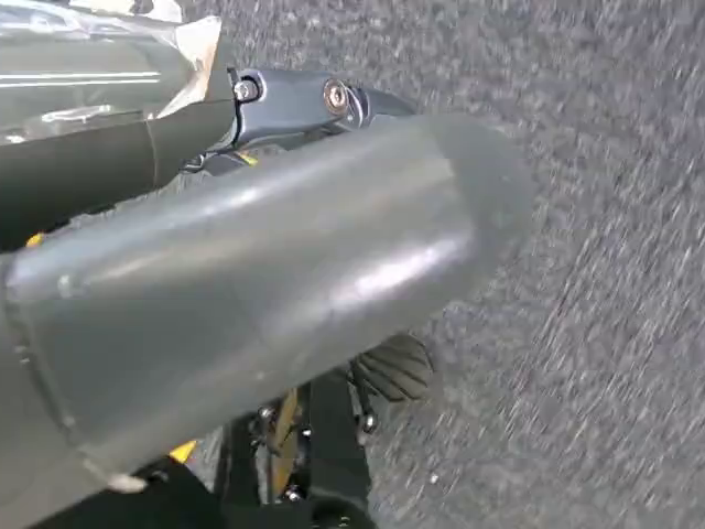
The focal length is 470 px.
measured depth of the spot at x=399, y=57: 20.2 inches
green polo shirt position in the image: can't see any green polo shirt
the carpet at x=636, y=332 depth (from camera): 19.7 inches
